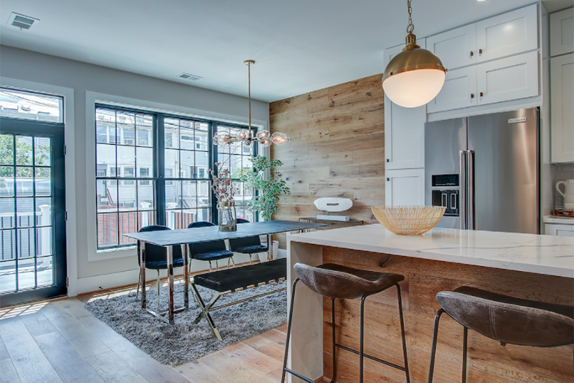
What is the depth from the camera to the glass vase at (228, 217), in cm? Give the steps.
Edges: (226, 201), (228, 231)
True size across the line of sight ≈ 31.9 cm
Size in the image = √((228 − 226)² + (231 − 201)²) = 30 px
Focal length ≈ 350 px
Distance = focal length × true size ÷ size in the image = 350 × 31.9 ÷ 30 = 372.2 cm
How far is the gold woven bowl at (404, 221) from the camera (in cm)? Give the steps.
Edges: (371, 209), (446, 209)
True size across the line of sight ≈ 38.5 cm
Size in the image = 446 − 371 = 75 px
Distance = focal length × true size ÷ size in the image = 350 × 38.5 ÷ 75 = 179.7 cm
